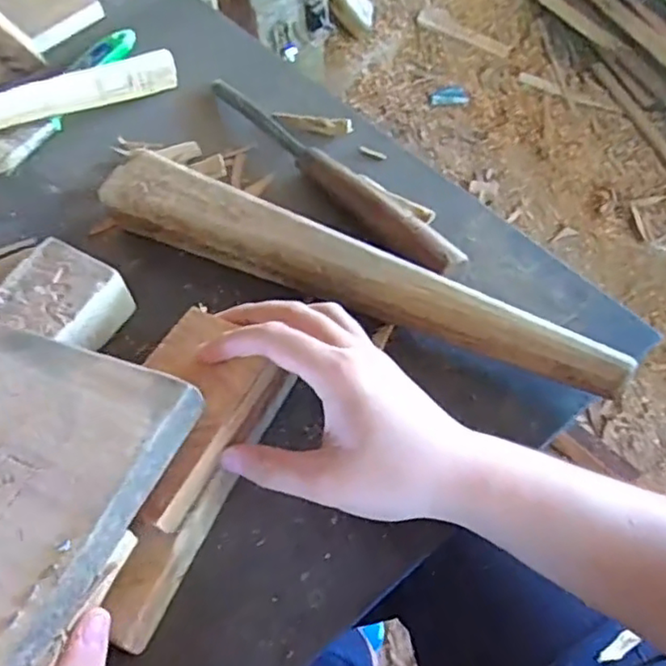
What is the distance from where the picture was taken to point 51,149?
535mm

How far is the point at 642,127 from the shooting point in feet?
4.909

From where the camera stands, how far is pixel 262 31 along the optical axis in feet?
4.399

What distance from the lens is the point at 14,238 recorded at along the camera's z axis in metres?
0.492

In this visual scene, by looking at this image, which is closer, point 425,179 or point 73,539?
point 73,539

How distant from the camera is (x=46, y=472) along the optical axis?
30.2 cm

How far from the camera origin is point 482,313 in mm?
384

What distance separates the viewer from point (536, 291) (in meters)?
0.431

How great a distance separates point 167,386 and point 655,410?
108.6cm

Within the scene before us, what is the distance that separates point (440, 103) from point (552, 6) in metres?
0.397

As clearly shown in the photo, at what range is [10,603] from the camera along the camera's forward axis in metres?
0.269

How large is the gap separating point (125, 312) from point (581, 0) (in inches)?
63.52

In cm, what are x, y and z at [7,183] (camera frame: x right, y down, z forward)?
(-25.9, -12.0, 51.6)

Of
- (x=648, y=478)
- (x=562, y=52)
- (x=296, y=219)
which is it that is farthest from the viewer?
(x=562, y=52)

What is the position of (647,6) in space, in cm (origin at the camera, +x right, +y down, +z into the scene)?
(72.7, -75.5, 149.4)

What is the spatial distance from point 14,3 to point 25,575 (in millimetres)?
536

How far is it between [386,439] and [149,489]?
4.62 inches

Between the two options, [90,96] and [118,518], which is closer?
[118,518]

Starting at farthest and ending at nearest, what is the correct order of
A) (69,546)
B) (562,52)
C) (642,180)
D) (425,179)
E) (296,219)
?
(562,52) > (642,180) > (425,179) > (296,219) > (69,546)

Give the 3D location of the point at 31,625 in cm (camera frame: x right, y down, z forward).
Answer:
(-12.4, 12.1, 26.7)

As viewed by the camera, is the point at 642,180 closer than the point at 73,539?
No

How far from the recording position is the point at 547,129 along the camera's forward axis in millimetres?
1536

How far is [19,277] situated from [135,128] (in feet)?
0.622
